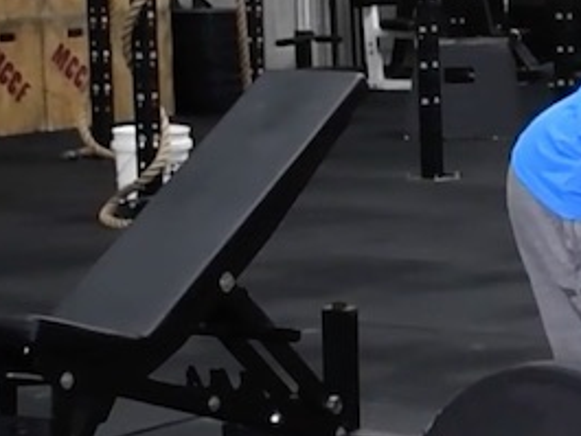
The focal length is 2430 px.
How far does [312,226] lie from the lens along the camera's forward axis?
7783 millimetres

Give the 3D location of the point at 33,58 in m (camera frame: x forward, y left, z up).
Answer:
(10.84, 1.13, 0.70)

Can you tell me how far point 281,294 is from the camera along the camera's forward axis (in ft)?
21.2

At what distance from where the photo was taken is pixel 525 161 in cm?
280

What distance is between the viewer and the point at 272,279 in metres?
6.71

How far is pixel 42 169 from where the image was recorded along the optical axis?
377 inches

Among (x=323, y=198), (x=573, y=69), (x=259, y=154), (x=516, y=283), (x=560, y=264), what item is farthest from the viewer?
(x=573, y=69)

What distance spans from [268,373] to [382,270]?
2.42 meters

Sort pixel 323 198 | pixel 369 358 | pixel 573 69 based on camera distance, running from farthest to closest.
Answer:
pixel 573 69 → pixel 323 198 → pixel 369 358

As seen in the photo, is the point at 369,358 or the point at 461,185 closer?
the point at 369,358

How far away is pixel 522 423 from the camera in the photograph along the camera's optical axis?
2454 millimetres

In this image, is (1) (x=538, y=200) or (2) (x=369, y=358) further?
(2) (x=369, y=358)

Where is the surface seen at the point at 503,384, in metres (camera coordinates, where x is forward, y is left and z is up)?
(2.45, -0.22, -0.17)

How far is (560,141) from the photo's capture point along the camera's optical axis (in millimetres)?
2749

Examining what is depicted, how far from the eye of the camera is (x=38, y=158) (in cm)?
994

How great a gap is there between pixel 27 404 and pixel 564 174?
2.45 meters

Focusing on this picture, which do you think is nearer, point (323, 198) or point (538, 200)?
point (538, 200)

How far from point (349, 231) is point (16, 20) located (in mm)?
3466

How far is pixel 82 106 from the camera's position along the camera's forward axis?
1101cm

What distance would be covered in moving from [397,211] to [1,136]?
3.10 metres

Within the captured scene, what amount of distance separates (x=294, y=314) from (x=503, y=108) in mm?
3973

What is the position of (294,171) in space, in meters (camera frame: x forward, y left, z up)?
(4.24, -0.01, 0.08)

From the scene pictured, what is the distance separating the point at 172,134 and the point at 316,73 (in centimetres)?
349
